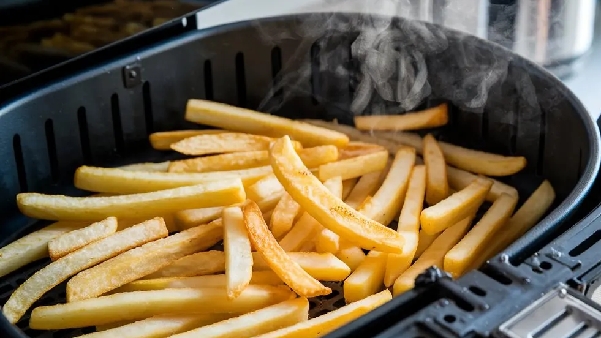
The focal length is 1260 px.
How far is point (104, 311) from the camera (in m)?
0.402
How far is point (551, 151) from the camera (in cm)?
49.0
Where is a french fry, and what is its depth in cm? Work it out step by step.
Pixel: (155, 306)
Edge pixels: (29, 320), (293, 294)
Apparent size = sqrt((293 - 29)**2 + (320 - 294)**2) = 265 px
Actual size ~ 8.5 cm
Depth = focal length * actual size / apparent size = 1260 * 8.5 / 265 = 40.4 cm
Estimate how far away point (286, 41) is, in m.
0.528
